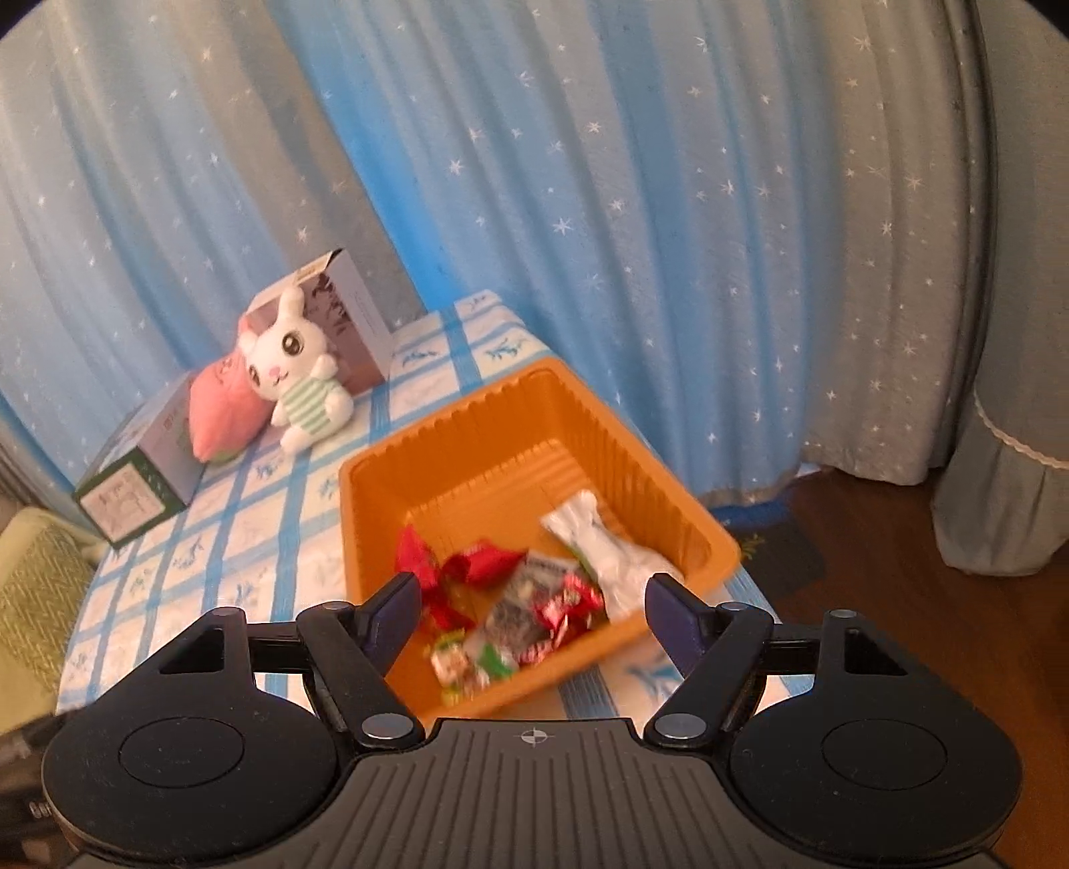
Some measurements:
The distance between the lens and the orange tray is 0.46m.
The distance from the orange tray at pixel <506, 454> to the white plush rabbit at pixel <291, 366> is 0.31m.
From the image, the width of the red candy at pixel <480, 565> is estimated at 0.04m.
